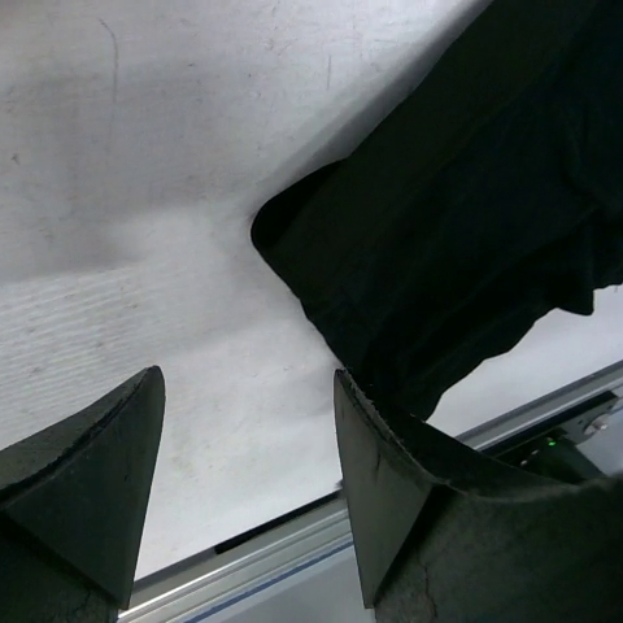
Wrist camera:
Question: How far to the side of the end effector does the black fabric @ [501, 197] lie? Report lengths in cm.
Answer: right: 10.6 centimetres

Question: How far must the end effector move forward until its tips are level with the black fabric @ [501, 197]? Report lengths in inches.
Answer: ~4.0 inches

